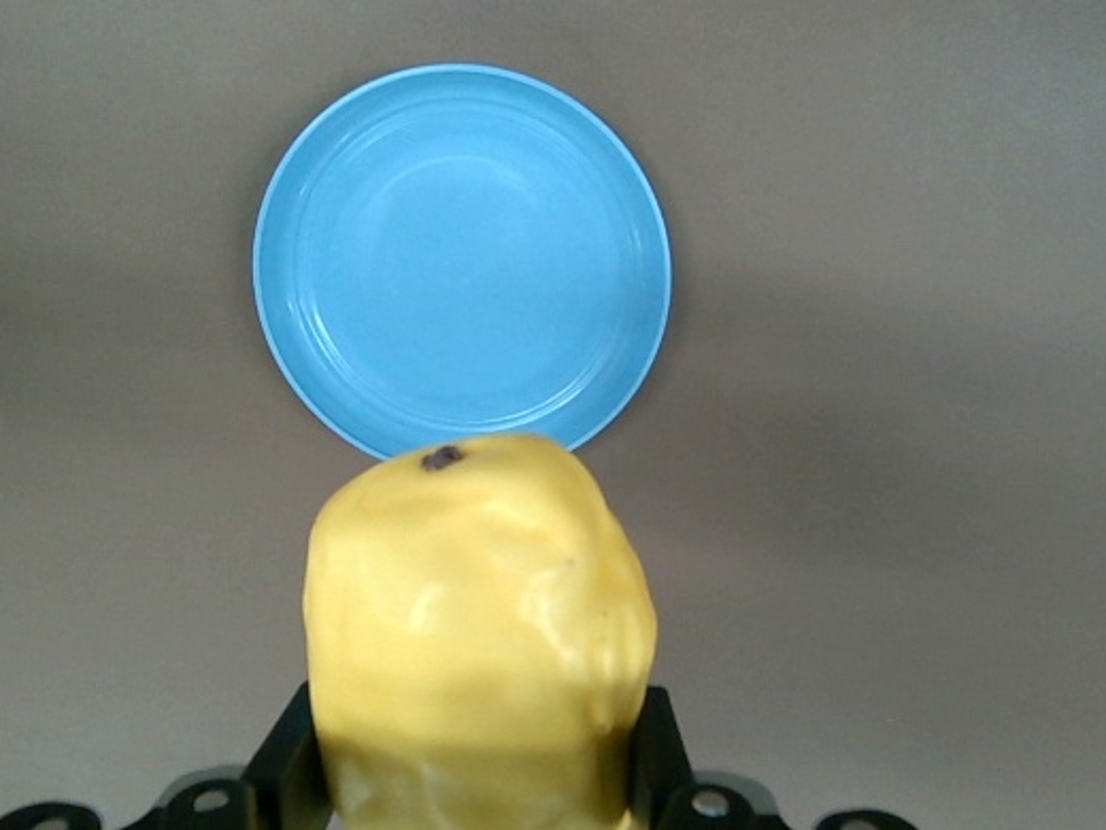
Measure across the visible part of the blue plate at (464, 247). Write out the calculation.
True size ≈ 19.7 cm
Edge pixels: (253, 269), (665, 246)
Size in the image = √((665 - 253)² + (269 - 246)²) = 413 px
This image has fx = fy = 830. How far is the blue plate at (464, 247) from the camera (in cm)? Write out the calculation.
Distance = focal length × true size / size in the image = 830 × 19.7 / 413 = 39.6 cm
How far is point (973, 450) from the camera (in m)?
0.46
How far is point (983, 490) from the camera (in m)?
0.47
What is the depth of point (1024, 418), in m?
0.45
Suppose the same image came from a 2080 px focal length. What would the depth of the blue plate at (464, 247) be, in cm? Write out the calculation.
Distance = focal length × true size / size in the image = 2080 × 19.7 / 413 = 99.2 cm
